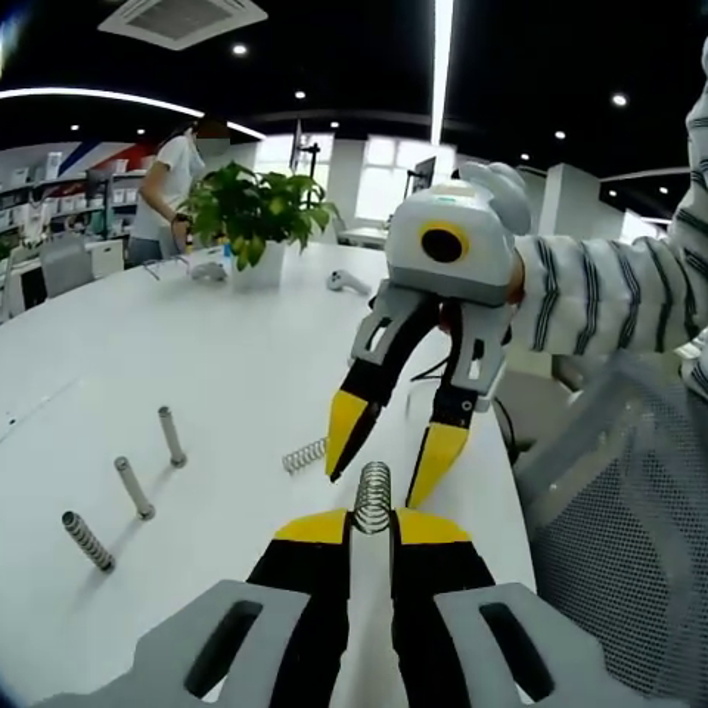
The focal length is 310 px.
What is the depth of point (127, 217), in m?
3.498
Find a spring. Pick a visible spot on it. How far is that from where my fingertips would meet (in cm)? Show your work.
Where the fingertips would meet: pixel (385, 514), depth ≈ 11.6 cm
Spring: pixel (376, 494), depth ≈ 12.6 cm
Ahead = object depth − fingertip depth = 12.6 − 11.6 = 1.0 cm
Right of the fingertips ≈ -0.4 cm
Down from the fingertips ≈ -0.4 cm
Total distance = √(ahead² + right² + down²) = √(1.0² + (-0.4)² + (-0.4)²) = 1.1 cm
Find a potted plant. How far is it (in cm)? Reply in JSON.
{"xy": [254, 221], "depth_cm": 62.2}
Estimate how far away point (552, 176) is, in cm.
367.0
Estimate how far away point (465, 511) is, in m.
0.241
